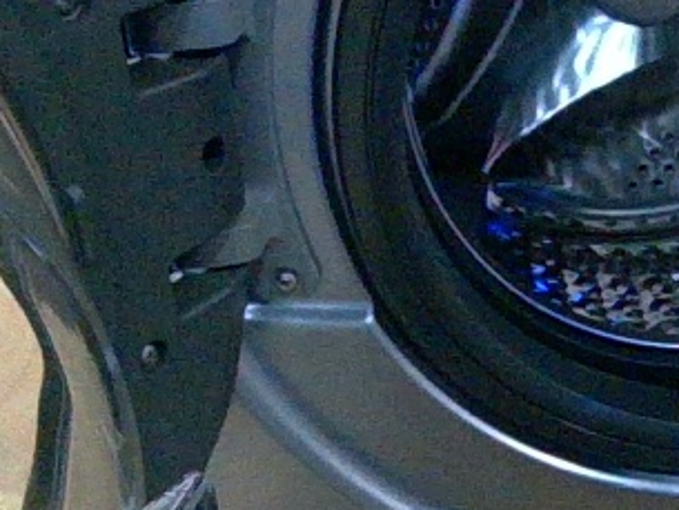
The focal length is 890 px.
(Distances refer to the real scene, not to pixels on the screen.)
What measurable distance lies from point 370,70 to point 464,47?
0.443 metres

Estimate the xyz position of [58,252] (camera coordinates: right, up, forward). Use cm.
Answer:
(-7.3, 0.0, 25.0)

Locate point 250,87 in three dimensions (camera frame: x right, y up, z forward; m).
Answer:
(-0.031, 0.061, 0.347)

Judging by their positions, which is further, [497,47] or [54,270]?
[497,47]

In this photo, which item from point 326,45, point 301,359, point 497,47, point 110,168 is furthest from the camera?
point 497,47

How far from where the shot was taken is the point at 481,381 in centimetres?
41.7

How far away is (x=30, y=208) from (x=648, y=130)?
0.663m

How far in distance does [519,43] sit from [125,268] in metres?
0.542

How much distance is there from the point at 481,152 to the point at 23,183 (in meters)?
0.606

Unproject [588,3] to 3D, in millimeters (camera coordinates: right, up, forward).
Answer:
(207, 209, 737)

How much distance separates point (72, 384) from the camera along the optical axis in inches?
9.99

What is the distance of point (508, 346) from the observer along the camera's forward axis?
0.426m

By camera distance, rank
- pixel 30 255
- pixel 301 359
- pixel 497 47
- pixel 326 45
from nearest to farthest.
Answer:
pixel 30 255
pixel 326 45
pixel 301 359
pixel 497 47

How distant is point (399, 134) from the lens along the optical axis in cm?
36.1

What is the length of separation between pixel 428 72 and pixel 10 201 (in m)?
0.587

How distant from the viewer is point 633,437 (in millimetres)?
433

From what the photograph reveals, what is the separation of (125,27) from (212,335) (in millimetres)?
114

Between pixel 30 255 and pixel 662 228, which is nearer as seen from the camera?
pixel 30 255

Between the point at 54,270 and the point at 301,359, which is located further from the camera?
the point at 301,359

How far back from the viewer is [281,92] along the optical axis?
0.352 m

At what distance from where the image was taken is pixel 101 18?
0.892 feet

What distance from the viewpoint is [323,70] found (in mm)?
347

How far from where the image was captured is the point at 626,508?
430mm
